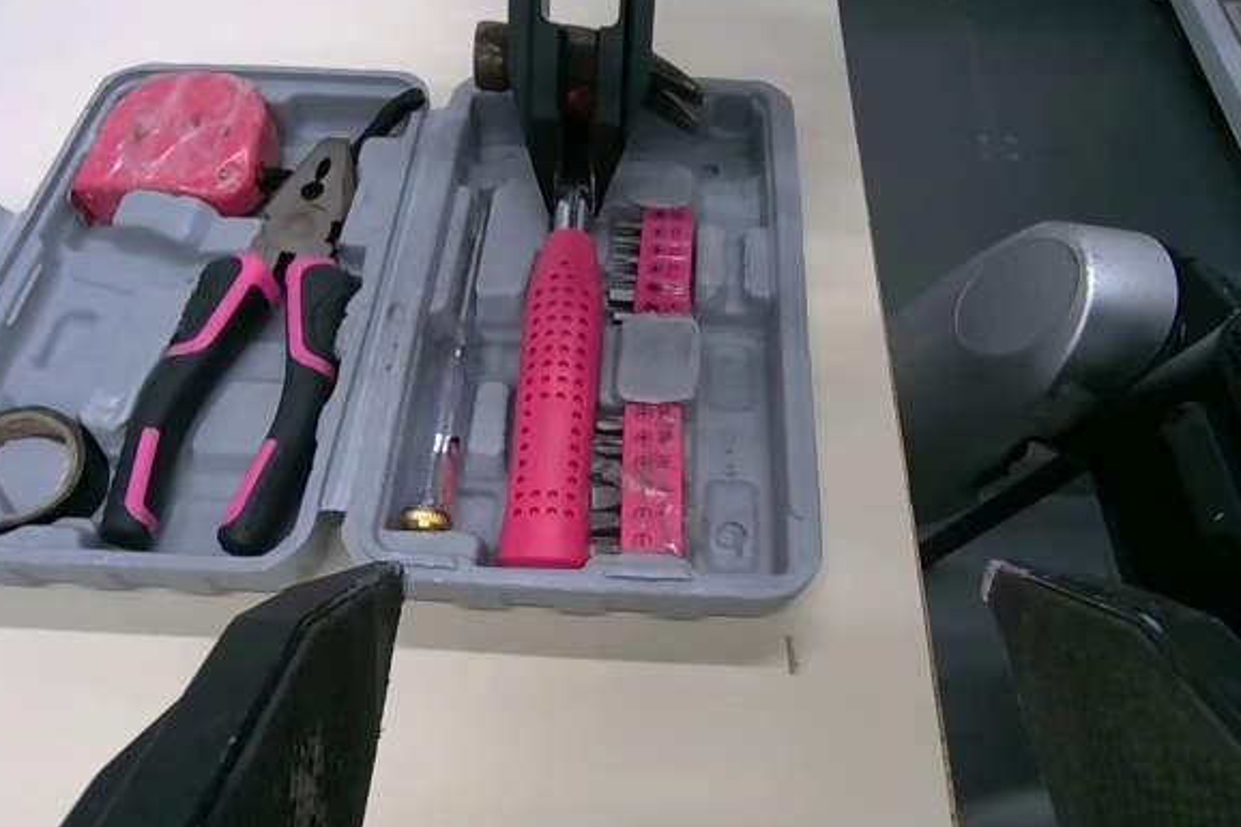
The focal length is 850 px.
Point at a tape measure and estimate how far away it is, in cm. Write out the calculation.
Location: (162, 151)
Opposite edges: (88, 151), (277, 140)
Apparent size = sqrt((277 - 88)^2 + (151 - 140)^2) = 189 px
True size ≈ 6.0 cm
Distance = focal length * true size / apparent size = 850 * 6.0 / 189 = 27.0 cm
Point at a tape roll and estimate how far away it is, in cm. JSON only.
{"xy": [9, 465], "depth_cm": 22.9}
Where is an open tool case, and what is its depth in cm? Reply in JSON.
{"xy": [735, 503], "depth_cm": 23.2}
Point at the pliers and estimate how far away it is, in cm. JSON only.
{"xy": [187, 370], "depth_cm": 23.6}
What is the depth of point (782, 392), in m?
0.232
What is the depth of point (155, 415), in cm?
22.7
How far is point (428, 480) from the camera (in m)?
0.223
